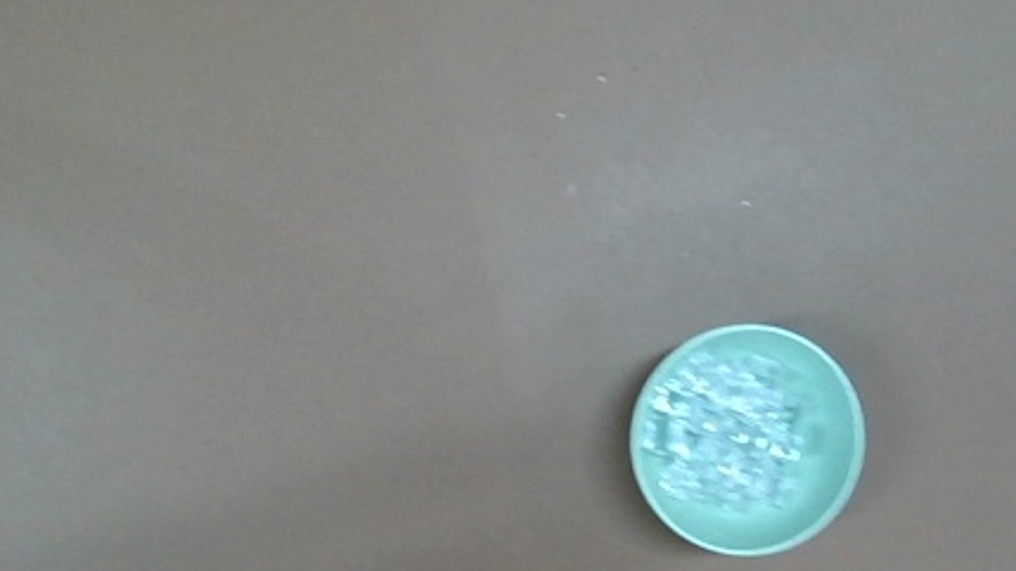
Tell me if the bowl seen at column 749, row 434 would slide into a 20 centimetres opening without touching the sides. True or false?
True

